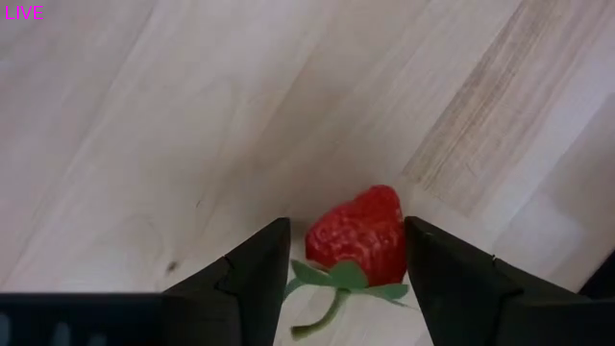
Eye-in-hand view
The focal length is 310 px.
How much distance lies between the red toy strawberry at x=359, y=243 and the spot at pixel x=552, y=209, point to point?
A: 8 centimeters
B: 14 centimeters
A
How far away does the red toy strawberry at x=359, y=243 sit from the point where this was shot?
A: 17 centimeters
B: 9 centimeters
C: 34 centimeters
B
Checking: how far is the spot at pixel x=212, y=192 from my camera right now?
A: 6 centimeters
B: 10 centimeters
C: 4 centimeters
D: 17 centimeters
B
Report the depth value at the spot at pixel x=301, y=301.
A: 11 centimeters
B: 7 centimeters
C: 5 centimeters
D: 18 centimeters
A
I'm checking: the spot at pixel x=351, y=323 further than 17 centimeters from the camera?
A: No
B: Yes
A
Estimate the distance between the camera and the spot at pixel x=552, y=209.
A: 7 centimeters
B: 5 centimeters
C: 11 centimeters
C
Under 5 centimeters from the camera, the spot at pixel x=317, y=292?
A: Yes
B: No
B
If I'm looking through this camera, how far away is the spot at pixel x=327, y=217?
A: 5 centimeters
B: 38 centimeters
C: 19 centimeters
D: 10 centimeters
D
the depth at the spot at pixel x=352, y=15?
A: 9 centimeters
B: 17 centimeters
A
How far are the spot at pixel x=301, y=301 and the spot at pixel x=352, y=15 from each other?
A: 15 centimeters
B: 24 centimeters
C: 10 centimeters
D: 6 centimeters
C
